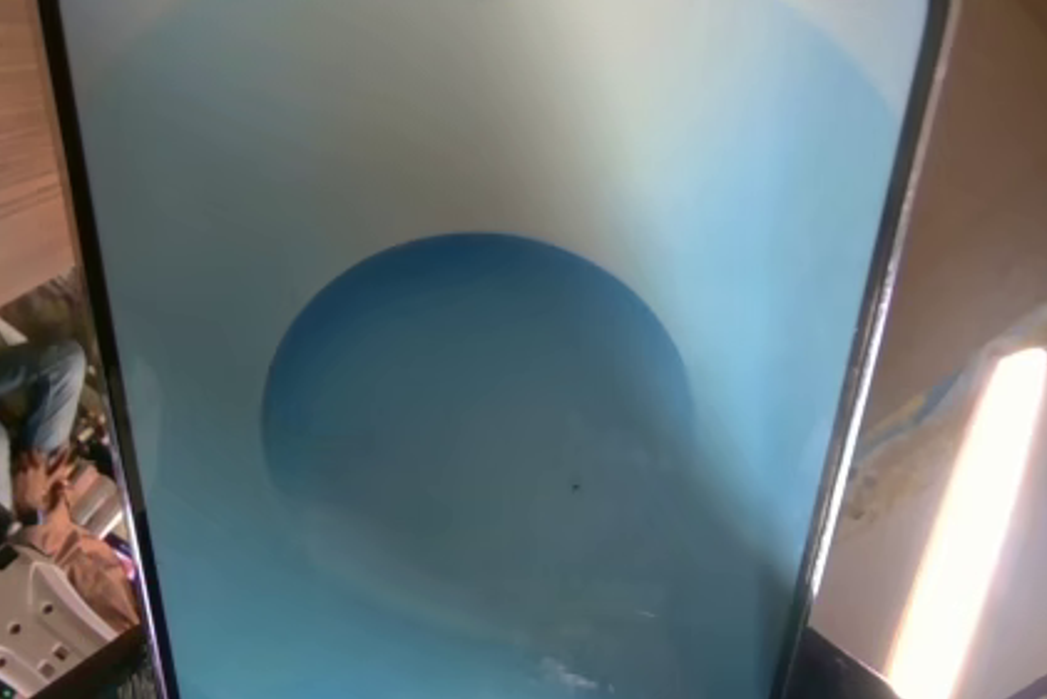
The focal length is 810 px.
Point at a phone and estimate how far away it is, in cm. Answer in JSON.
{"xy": [488, 165], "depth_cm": 6.8}
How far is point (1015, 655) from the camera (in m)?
2.869
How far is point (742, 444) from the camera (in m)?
0.078
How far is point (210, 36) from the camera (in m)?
0.064
